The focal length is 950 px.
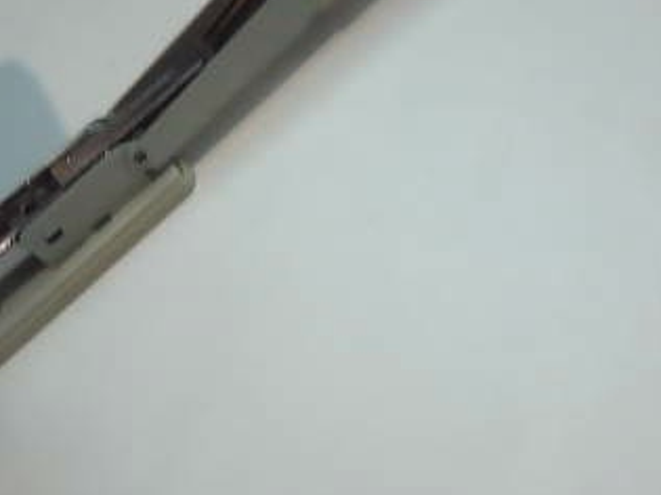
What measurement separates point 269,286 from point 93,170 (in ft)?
0.239

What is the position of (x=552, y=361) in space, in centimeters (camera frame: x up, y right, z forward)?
(-3.2, 6.2, 26.6)

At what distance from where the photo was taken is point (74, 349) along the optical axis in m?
0.332

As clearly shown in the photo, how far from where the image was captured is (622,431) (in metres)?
0.251

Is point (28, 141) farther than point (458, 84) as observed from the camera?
Yes

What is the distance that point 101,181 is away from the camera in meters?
0.330

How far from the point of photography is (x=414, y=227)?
0.303m

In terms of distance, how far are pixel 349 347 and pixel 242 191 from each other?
76mm

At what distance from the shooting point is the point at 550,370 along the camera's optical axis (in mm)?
265

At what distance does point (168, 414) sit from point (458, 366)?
0.096 m

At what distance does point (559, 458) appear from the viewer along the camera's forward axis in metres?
0.254

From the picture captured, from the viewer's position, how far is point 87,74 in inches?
15.44

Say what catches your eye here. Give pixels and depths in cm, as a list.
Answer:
- whole stapler [99,170]: 32.7 cm

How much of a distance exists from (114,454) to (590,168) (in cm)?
17.4

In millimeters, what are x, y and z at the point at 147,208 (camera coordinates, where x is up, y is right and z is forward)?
(14, -65, 339)

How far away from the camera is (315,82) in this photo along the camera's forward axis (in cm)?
34.5

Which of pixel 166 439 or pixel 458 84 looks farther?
pixel 458 84

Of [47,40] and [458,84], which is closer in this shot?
[458,84]
